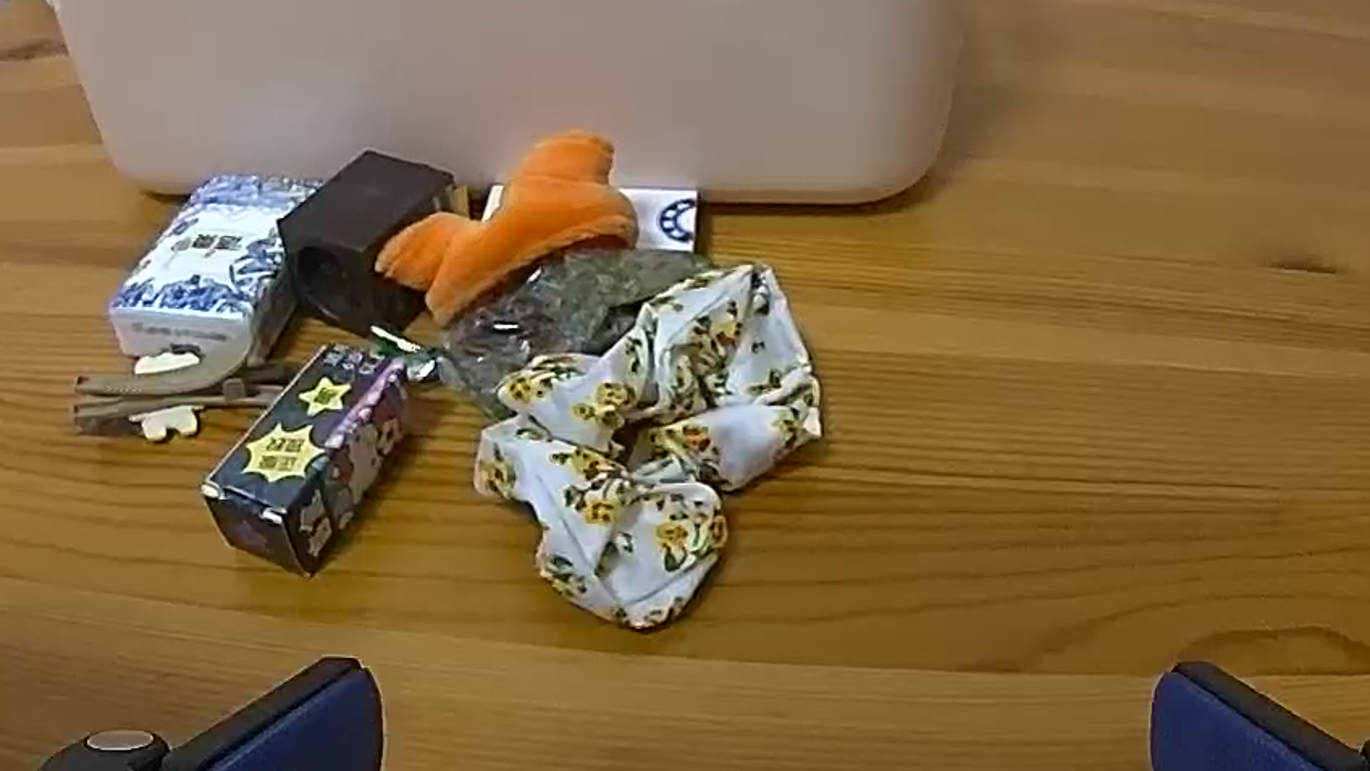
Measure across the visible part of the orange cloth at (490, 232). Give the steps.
True size: about 6.0 cm
Edge pixels: (389, 276), (608, 182)
Size in pixels = sqrt((608 - 389)^2 + (276 - 182)^2) = 238 px
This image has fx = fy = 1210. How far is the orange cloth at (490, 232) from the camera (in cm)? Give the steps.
Depth = focal length * true size / size in pixels = 1210 * 6.0 / 238 = 30.5 cm
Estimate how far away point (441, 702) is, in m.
0.231
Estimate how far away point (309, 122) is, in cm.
32.5
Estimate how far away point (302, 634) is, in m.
0.241
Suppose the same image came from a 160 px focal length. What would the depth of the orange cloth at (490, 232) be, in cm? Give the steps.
Depth = focal length * true size / size in pixels = 160 * 6.0 / 238 = 4.0 cm
